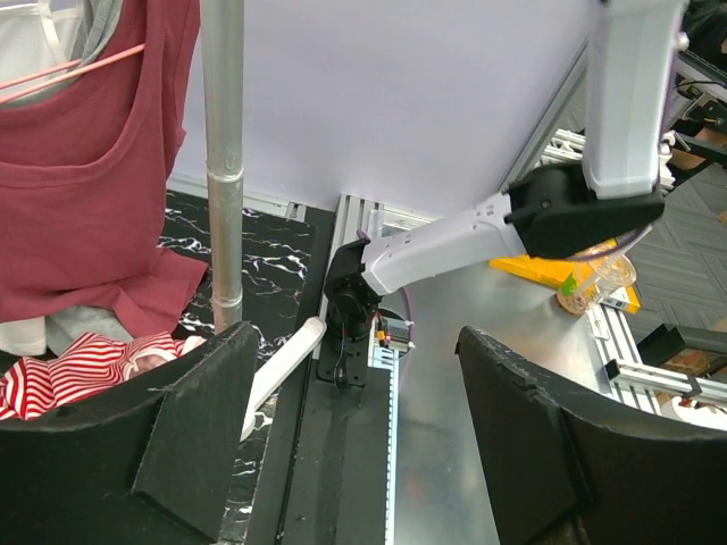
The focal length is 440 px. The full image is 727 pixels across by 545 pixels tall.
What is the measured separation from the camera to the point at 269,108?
2.518ft

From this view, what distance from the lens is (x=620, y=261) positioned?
0.766 metres

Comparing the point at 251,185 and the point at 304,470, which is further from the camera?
the point at 251,185

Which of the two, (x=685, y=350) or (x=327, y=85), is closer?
(x=327, y=85)

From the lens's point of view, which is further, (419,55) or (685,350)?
(685,350)

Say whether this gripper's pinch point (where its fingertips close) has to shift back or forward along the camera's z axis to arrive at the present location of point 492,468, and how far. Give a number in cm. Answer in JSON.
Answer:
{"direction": "back", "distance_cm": 3.5}

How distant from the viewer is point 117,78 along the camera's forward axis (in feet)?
1.319

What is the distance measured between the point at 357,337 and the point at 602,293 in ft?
1.529

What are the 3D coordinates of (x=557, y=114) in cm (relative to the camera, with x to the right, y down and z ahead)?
(30.9, -26.2, 70.8)

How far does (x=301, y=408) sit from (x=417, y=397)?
0.548ft

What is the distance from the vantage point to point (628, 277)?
0.756 metres

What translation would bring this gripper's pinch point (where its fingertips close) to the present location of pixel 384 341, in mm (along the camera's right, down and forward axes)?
(32, 80, 537)

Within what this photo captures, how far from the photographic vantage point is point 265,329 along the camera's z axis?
0.649 meters

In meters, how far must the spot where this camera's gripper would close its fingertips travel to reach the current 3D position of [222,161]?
0.152

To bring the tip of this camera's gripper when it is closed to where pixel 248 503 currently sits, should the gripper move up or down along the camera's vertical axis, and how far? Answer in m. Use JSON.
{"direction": "down", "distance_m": 0.238}

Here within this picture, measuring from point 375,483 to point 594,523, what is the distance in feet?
1.721

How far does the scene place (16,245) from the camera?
0.358 meters

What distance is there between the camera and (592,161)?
39.3 cm

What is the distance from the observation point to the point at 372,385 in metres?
0.632

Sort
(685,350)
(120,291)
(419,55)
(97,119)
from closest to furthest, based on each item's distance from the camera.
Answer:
1. (97,119)
2. (120,291)
3. (419,55)
4. (685,350)

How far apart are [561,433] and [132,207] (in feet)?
1.724

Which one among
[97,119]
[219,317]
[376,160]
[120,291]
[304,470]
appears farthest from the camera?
[376,160]

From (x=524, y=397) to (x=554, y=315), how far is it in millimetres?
799

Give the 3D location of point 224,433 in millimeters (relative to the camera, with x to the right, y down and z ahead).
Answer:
(-36, 40, 114)

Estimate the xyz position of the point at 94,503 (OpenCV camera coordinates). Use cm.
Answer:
(-3.7, 3.1, 6.1)

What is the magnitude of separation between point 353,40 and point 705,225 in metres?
3.234

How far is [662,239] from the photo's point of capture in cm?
268.3
